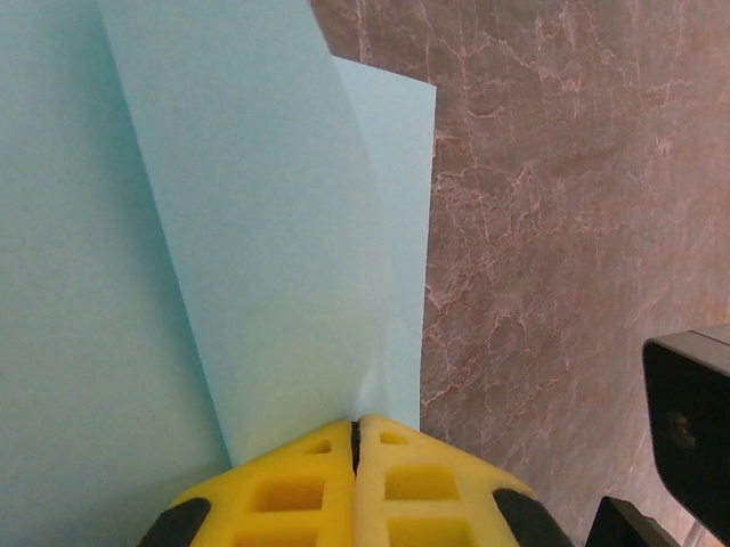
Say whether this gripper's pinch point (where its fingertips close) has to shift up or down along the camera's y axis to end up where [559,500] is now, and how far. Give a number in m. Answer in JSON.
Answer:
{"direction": "down", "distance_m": 0.062}

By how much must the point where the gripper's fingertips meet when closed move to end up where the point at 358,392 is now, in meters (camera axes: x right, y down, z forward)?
(-0.001, -0.010, 0.000)

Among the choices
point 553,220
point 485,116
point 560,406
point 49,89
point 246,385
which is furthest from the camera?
point 560,406

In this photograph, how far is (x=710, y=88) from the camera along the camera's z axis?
1.032 ft

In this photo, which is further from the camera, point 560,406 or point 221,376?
point 560,406

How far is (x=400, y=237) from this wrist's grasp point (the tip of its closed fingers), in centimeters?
4.4

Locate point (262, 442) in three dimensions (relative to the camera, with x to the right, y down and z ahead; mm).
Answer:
(-17, 30, 79)

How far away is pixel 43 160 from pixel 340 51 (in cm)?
5.4

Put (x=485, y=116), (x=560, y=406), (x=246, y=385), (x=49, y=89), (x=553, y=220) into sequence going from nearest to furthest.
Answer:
(x=49, y=89)
(x=246, y=385)
(x=485, y=116)
(x=553, y=220)
(x=560, y=406)

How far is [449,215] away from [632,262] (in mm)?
164

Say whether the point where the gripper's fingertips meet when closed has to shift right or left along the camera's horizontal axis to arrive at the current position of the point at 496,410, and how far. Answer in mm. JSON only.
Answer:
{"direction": "right", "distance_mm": 42}

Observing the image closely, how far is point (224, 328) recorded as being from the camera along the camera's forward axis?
7.1cm

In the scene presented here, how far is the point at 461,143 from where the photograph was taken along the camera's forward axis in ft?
0.372

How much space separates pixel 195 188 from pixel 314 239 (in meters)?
0.024

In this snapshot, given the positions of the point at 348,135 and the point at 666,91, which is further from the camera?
the point at 666,91

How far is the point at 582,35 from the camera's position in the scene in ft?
0.518

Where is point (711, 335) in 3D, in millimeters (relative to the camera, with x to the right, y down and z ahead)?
(81, 14, 102)

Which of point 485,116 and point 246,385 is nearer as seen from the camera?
point 246,385

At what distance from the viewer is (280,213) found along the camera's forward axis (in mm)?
76

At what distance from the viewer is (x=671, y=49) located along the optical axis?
23.7 centimetres

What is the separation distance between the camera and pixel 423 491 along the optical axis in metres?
0.072

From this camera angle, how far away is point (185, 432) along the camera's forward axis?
70 millimetres

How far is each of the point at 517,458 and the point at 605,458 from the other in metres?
0.107

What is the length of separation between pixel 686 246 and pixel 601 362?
170mm

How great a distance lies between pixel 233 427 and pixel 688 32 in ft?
1.072

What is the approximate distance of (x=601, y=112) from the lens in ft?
0.585

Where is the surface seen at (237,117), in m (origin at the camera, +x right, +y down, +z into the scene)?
(-0.019, -0.024, 0.069)
